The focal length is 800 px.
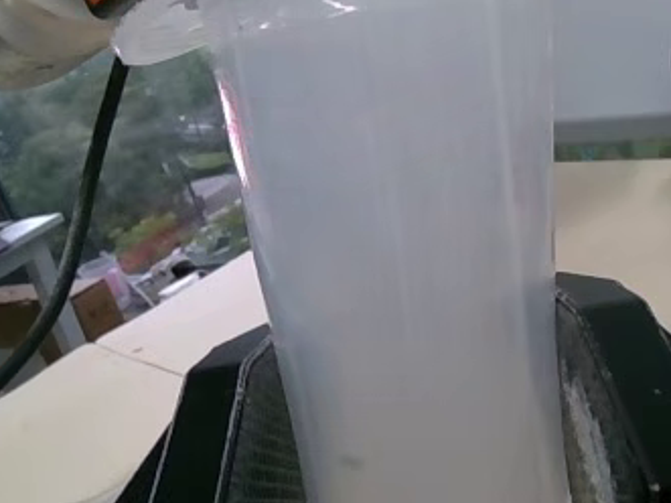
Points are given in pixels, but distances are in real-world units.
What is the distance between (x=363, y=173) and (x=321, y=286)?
0.012m

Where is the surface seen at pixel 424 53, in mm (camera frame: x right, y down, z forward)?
(8, -19, 77)

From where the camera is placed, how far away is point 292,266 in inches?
3.26

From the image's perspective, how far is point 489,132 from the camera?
0.261 feet

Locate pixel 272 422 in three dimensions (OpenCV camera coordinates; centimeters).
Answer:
(-0.7, 1.8, 8.5)

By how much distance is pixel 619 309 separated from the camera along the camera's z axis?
0.266 ft

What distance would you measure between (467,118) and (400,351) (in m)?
0.024

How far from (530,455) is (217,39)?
0.055m

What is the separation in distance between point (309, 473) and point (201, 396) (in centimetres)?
1.8

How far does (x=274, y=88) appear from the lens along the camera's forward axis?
0.079 metres

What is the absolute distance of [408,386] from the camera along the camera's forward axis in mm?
83

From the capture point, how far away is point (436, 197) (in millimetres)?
79

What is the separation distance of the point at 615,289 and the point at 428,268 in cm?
2.2

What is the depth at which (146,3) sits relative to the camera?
8.5 centimetres

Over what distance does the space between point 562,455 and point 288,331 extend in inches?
1.32

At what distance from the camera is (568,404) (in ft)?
0.284

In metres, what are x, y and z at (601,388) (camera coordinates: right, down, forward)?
(0.024, 0.013, 0.073)

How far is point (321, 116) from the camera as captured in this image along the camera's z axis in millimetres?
79
